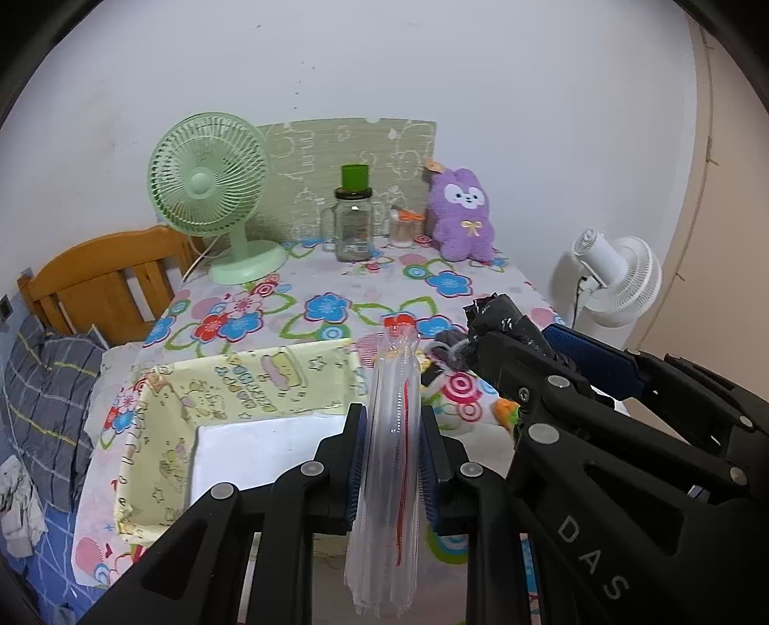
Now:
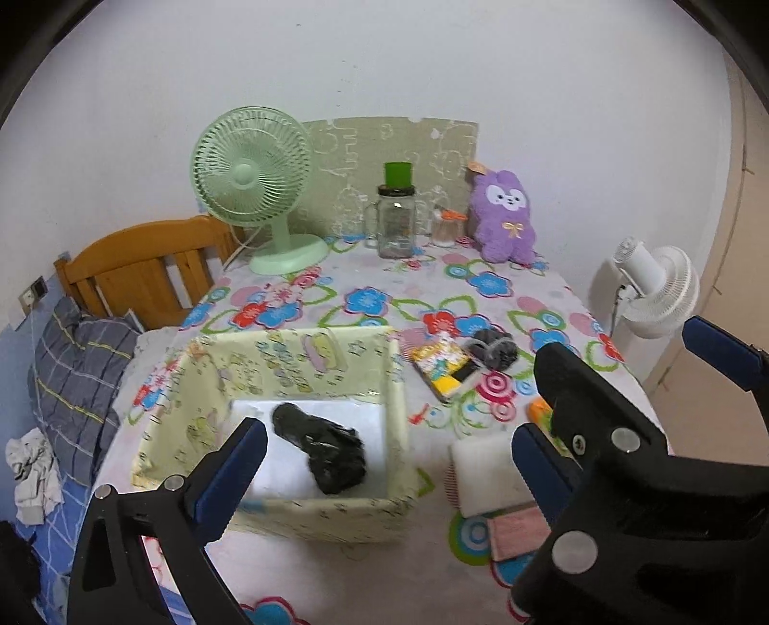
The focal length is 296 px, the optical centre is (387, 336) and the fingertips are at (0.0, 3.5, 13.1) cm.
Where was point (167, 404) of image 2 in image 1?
[136, 442]
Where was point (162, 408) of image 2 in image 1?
[132, 448]
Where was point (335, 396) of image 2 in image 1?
[299, 412]
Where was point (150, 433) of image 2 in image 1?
[125, 476]
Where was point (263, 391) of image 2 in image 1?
[227, 415]
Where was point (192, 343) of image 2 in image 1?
[150, 374]
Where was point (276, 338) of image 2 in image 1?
[235, 362]
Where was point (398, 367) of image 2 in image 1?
[361, 380]
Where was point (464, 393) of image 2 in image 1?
[430, 397]
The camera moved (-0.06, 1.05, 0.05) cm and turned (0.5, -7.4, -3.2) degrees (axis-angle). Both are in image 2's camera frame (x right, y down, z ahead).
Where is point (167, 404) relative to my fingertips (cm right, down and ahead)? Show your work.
In image 1: (136, 442)
Lens distortion: too large to triangulate
Depth: about 18.6 cm
Right of the camera: about -17.7 cm
Down from the camera: about 5.5 cm
Offset = (right, down, depth) - fingertips = (-17.7, 5.5, 18.6) - (0.0, 3.5, 13.1) = (-17.7, 2.0, 5.5) cm
Between the fingers? no
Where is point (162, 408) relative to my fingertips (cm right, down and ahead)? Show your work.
In image 1: (132, 448)
Lens distortion: too large to triangulate
Depth: about 18.1 cm
Right of the camera: about -18.0 cm
Down from the camera: about 5.8 cm
Offset = (right, down, depth) - fingertips = (-18.0, 5.8, 18.1) - (0.0, 3.5, 13.1) = (-18.0, 2.3, 5.0) cm
Between the fingers? no
